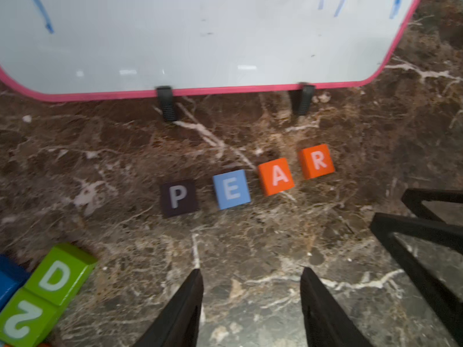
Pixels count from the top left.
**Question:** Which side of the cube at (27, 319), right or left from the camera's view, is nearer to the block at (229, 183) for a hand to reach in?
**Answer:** right

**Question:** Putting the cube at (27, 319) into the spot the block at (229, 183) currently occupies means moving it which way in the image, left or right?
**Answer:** right

